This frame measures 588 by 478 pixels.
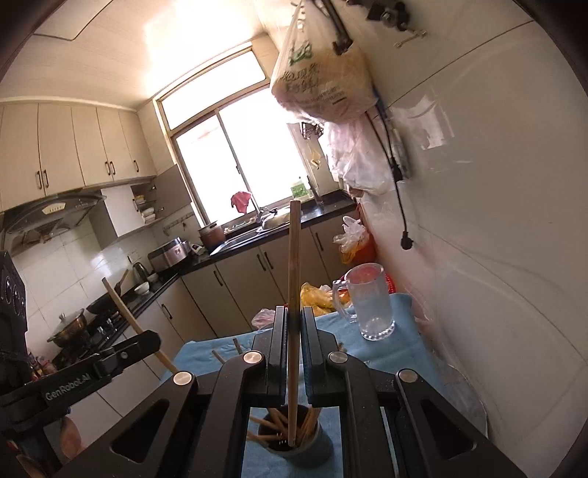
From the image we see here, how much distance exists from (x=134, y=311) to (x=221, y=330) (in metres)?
0.84

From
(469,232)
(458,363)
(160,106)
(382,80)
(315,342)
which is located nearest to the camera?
(315,342)

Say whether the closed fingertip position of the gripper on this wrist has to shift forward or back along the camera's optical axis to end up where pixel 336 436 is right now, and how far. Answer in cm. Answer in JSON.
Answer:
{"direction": "forward", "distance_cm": 13.5}

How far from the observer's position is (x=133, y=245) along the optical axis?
1.83 m

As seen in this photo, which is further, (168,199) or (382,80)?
(168,199)

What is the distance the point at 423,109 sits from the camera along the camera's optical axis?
266mm

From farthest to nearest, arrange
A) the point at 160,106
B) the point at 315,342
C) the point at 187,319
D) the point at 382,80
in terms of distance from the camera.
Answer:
1. the point at 160,106
2. the point at 187,319
3. the point at 382,80
4. the point at 315,342

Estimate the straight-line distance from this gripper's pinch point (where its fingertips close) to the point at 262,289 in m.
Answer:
1.52

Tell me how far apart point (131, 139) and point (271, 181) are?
4.883ft

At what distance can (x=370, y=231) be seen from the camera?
3.961ft

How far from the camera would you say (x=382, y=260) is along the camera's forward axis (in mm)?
1146

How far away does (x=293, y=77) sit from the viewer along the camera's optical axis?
1.194 feet

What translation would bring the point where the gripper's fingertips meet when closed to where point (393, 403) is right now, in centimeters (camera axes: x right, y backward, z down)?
(3.4, 7.0, 1.5)

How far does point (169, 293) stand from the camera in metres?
1.47

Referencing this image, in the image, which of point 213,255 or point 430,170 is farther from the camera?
point 213,255

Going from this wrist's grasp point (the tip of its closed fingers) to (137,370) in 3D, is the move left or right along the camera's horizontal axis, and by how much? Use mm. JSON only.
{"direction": "left", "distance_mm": 868}

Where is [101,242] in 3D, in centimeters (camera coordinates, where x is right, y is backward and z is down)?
(-156.8, -139.3, -9.6)

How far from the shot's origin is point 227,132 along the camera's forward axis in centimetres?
183.8

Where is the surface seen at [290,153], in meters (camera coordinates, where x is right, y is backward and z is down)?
(0.008, -1.855, -0.885)

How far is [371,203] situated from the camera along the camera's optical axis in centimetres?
95.7

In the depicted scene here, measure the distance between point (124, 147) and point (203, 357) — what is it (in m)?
1.99

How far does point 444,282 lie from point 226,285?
1479 mm

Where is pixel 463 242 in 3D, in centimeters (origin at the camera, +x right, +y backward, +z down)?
(30.4, -30.9, -2.1)

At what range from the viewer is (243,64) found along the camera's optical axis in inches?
62.34

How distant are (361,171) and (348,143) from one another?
88mm

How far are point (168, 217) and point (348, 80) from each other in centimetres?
219.1

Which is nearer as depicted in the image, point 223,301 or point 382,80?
point 382,80
